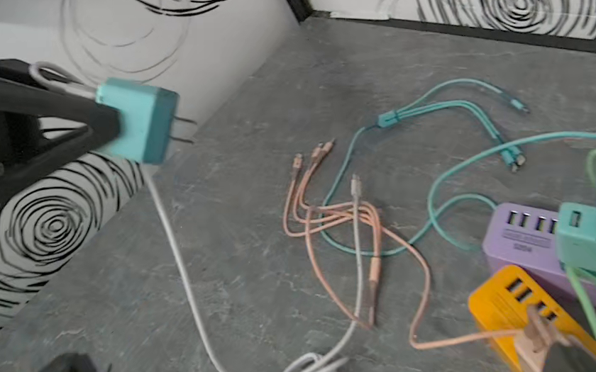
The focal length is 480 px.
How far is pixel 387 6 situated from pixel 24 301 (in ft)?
2.325

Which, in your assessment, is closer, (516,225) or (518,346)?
(518,346)

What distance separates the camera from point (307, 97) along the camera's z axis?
2.247 feet

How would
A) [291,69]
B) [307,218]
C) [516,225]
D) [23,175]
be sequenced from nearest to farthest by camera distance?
[23,175] < [516,225] < [307,218] < [291,69]

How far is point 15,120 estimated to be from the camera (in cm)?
27.5

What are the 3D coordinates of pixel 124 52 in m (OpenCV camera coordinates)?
(-0.272, -0.200, 0.738)

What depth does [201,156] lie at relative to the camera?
2.374ft

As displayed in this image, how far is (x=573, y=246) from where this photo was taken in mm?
314

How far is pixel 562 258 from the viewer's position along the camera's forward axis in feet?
1.088

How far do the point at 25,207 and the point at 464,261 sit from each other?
2.053ft

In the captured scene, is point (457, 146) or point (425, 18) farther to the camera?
point (425, 18)

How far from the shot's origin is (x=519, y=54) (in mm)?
531

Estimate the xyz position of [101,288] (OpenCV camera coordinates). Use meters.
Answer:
(-0.247, 0.115, 0.645)

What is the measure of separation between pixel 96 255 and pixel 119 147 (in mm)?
455

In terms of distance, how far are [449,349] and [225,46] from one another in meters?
0.619

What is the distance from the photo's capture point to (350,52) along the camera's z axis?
70.4 centimetres

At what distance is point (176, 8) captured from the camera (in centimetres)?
76.0

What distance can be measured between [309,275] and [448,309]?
14.4 centimetres

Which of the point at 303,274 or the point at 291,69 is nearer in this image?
the point at 303,274

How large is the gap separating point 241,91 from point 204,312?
37.0 cm

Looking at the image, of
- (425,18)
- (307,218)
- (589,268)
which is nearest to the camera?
(589,268)

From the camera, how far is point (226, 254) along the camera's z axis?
57.1 centimetres

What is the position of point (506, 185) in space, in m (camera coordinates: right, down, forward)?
(0.196, -0.003, 0.443)
